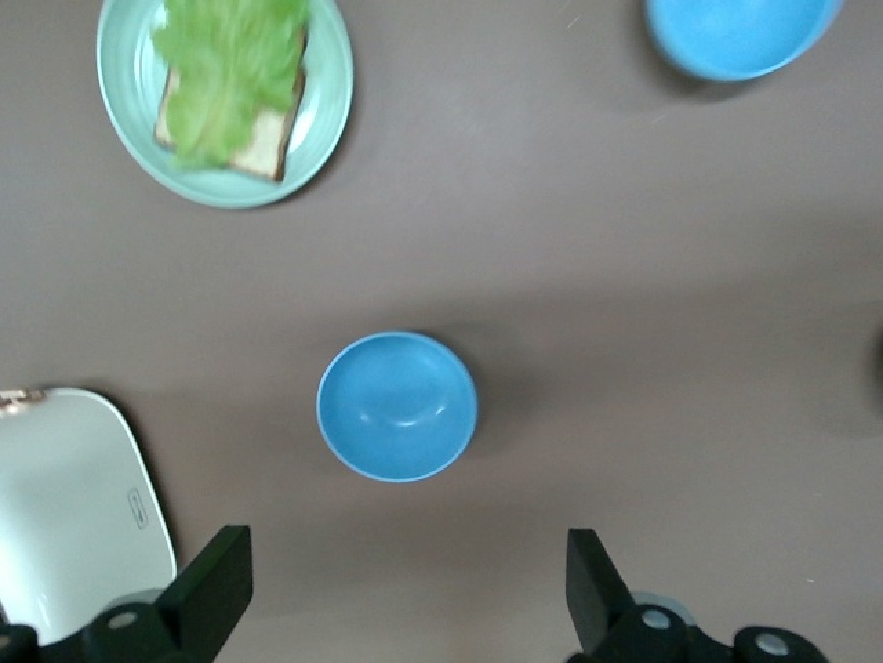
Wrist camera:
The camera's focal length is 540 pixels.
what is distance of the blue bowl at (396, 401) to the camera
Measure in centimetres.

49.2

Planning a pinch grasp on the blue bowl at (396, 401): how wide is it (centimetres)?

13.7

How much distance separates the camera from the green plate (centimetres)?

43.0

